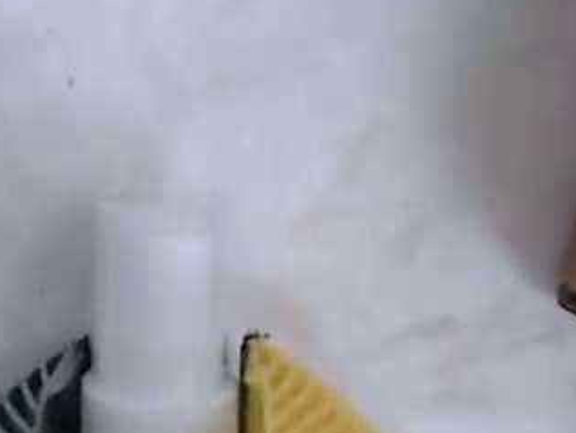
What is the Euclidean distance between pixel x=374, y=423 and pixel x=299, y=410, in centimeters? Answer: 3.6 centimeters
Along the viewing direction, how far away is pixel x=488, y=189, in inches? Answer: 5.5 inches
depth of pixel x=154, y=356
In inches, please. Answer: 4.3 inches
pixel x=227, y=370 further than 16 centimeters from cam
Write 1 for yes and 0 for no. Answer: 0
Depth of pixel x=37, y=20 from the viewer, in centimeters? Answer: 11.7 centimeters
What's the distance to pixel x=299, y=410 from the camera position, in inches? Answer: 4.2 inches
